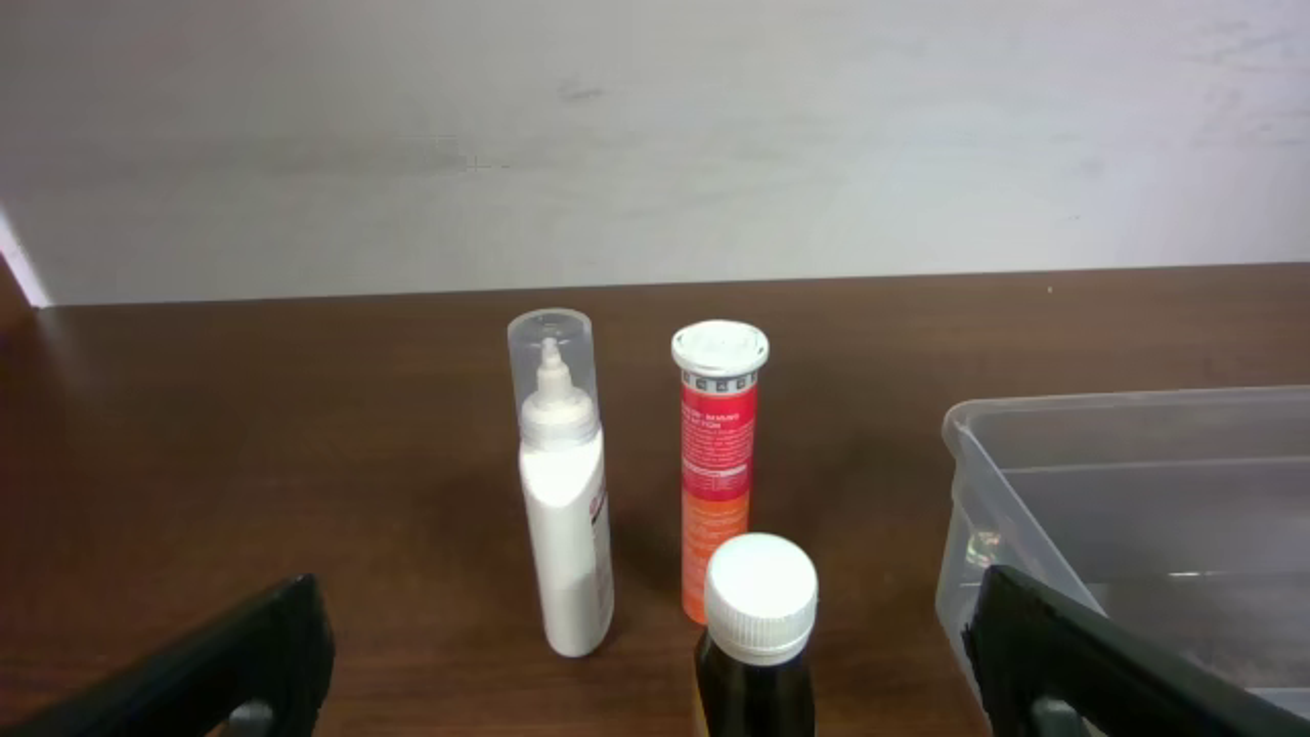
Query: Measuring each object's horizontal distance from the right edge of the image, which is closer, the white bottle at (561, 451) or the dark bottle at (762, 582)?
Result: the dark bottle
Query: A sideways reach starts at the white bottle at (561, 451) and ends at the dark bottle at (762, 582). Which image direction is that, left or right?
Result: right
